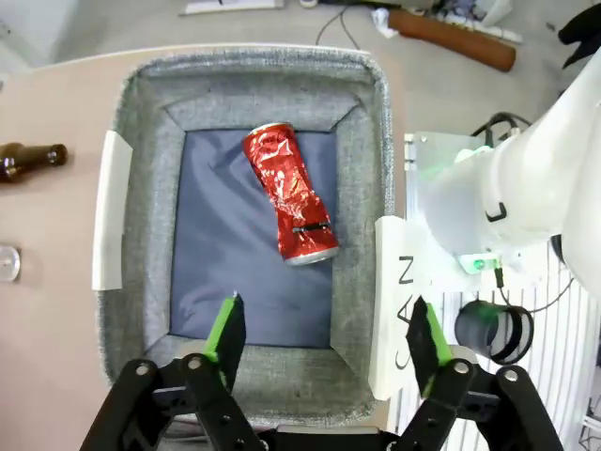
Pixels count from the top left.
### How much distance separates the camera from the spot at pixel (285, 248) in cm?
Depth: 32.4cm.

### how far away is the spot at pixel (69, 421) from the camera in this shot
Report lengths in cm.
The depth is 27.1cm.

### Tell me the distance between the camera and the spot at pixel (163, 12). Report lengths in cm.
The depth is 117.5cm.

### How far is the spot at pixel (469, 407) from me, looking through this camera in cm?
Close to 8.8cm.

